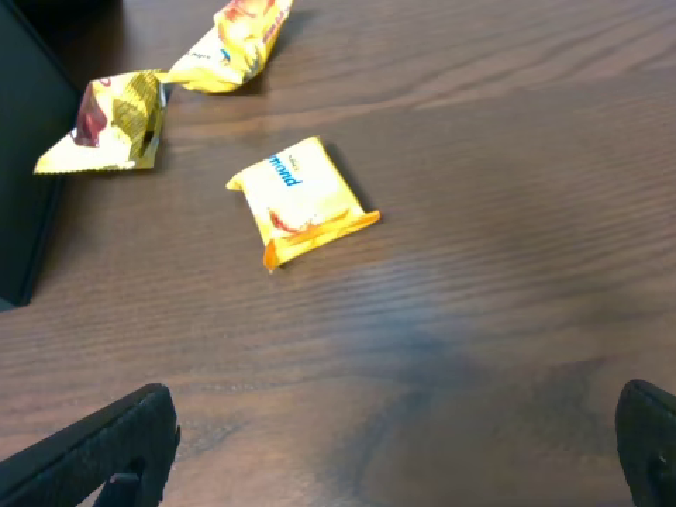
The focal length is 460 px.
Q1. Gripper needs to go left or right to reach the yellow Le-mond packet at (303, 203)?
A1. left

Q2. how much do i slide the jaws over and up or down so they're lined up on the yellow snack at (109, 142)
A2. 16.1 cm to the left, then 2.0 cm up

Q3. If I'm looking through this camera, how far away is the yellow Le-mond packet at (303, 203)?
A3. approximately 22.9 cm

